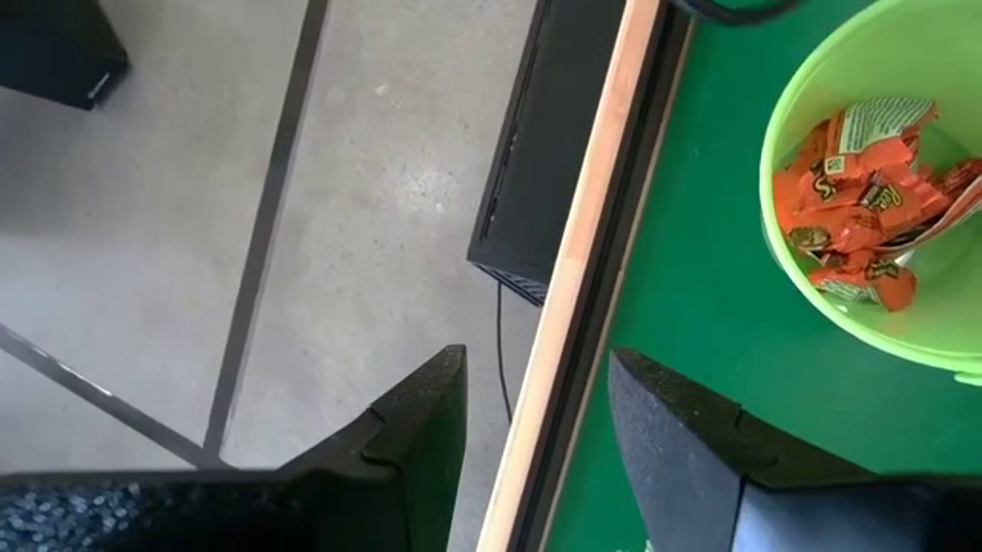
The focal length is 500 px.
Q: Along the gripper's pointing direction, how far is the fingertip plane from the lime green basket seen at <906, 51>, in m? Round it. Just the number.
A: 0.14
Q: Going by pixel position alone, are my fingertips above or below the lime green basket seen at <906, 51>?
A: below
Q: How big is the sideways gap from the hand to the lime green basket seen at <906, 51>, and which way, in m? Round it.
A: 0.17 to the right
